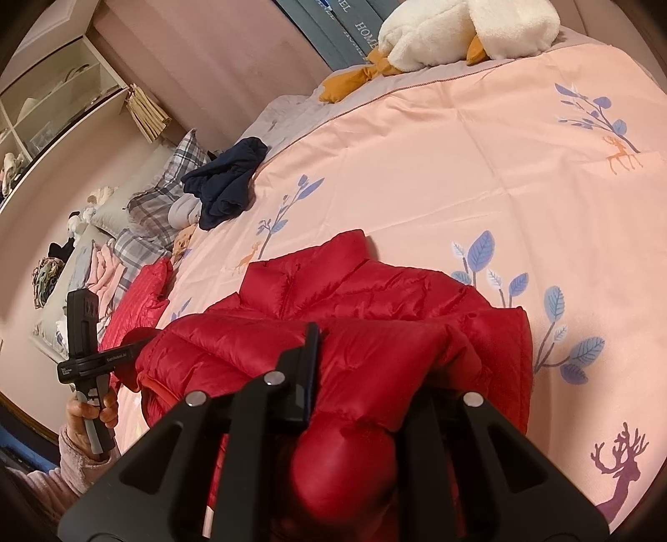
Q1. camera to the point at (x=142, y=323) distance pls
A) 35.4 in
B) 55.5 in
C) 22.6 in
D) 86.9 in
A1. C)

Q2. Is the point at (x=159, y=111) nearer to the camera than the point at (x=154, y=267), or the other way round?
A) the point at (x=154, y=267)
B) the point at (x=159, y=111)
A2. A)

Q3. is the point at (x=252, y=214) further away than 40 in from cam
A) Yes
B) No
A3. B)

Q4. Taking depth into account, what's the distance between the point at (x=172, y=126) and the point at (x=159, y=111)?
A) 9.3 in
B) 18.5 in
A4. A)

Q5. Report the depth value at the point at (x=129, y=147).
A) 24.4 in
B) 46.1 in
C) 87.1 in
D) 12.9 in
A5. B)

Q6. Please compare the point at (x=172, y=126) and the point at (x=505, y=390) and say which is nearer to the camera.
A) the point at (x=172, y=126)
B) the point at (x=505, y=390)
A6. B)

